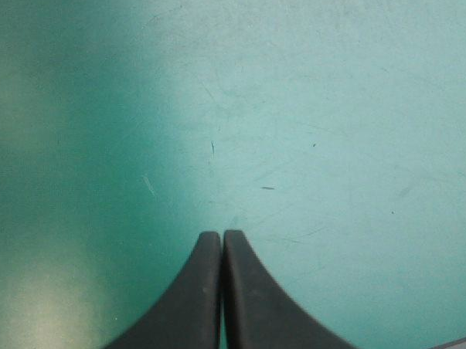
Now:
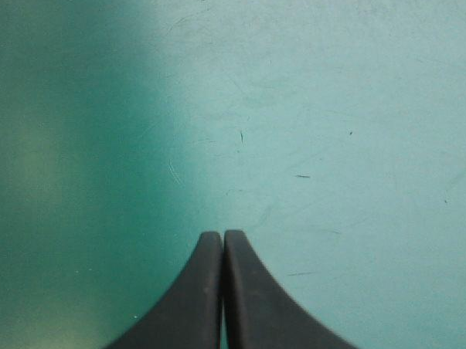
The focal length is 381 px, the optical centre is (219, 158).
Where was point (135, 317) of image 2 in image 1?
[116, 318]
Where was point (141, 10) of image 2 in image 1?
[112, 5]
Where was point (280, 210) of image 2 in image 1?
[245, 220]
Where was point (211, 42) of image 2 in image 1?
[184, 45]
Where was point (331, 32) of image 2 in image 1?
[303, 37]
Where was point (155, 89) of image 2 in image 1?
[129, 96]
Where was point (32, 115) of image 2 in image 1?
[8, 123]
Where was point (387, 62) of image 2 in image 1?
[354, 71]
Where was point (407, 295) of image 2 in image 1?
[350, 297]
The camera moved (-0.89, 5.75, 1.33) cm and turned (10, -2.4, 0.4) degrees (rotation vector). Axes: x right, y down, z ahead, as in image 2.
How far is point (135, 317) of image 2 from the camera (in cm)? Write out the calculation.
Match in image 1: (116, 318)
Lens distortion: small
With the camera's turn undone = (116, 318) rotated by (-10, 2.4, -0.4) degrees = (125, 402)
Disparity in y = 402 - 317 = 85 px
Pixels from centre = 402 - 158 = 244 px
Depth = (focal length × move down - pixels from centre × move ahead) / disparity = (381 × 5.75 - 244 × 1.33) / 85 = (2190.75 - 324.52) / 85 = 1866.23 / 85 = 22.0 cm
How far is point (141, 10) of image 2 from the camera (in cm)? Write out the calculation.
Match in image 1: (112, 5)
Lens distortion: small
With the camera's turn undone = (112, 5) rotated by (-10, 2.4, -0.4) degrees = (133, 80)
Disparity in y = 80 - 10 = 70 px
Pixels from centre = 80 - 158 = -78 px
Depth = (focal length × move down - pixels from centre × move ahead) / disparity = (381 × 5.75 - (-78) × 1.33) / 70 = (2190.75 - (-103.74)) / 70 = 2294.49 / 70 = 32.8 cm
